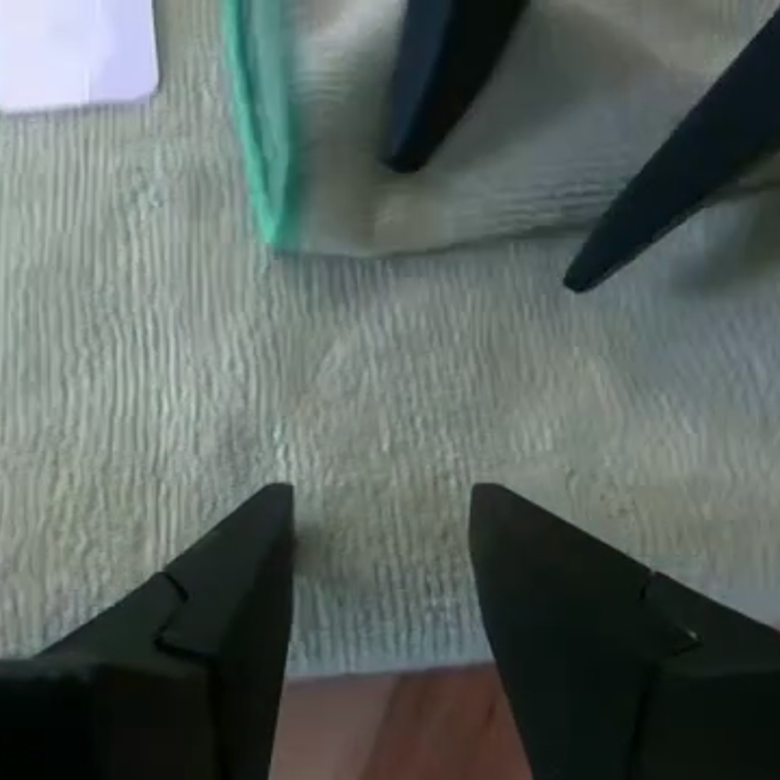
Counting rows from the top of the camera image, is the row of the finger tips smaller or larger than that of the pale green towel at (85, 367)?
larger

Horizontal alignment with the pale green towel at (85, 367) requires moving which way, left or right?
left

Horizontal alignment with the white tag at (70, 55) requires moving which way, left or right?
left

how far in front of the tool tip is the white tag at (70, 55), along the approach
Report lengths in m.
0.072 metres

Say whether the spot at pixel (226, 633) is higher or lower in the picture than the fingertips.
lower

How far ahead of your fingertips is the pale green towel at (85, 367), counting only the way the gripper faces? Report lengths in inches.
1.2 inches

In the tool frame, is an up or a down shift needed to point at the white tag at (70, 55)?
up

